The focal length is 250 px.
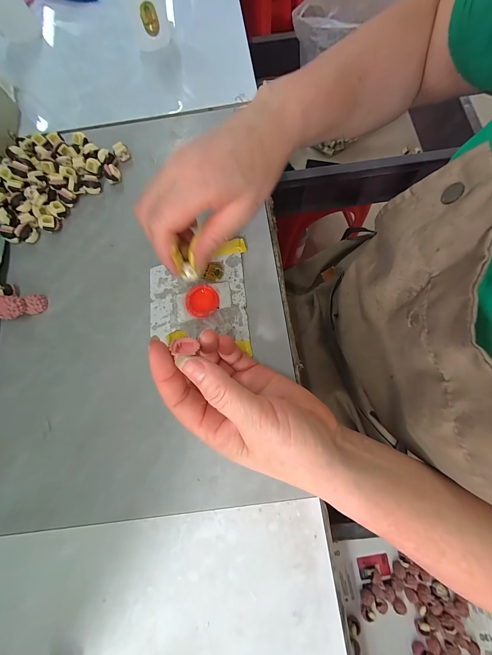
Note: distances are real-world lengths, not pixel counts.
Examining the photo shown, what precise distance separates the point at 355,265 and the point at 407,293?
9.0cm

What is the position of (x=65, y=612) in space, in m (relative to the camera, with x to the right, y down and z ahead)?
(-0.133, 0.211, 0.186)

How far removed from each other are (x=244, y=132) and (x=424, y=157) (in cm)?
51.4

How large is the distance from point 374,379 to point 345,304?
9.1 centimetres

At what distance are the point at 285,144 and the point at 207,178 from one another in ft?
0.224

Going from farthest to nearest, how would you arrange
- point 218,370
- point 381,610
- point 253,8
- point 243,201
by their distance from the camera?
point 253,8, point 381,610, point 243,201, point 218,370

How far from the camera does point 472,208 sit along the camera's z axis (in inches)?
5.80

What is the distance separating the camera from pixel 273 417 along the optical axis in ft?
0.491

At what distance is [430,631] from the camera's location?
406mm

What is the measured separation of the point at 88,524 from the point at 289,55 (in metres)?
0.962

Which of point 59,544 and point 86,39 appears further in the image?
point 86,39

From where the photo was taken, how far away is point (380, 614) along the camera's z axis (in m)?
0.407

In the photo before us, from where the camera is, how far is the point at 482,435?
13.9 centimetres

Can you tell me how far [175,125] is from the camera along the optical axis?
0.283 metres

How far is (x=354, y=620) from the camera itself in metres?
0.408

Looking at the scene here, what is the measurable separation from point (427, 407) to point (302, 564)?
148 mm

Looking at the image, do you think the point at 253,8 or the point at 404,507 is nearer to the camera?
the point at 404,507

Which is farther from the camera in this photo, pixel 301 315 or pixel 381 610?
pixel 381 610

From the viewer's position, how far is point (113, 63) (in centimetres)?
31.1

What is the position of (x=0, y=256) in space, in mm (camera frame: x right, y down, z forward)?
(-242, -71, 249)

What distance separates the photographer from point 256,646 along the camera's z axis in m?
0.176

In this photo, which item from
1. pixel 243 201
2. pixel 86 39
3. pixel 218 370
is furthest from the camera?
pixel 86 39

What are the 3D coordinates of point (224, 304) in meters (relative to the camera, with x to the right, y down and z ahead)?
(-0.020, -0.021, 0.231)
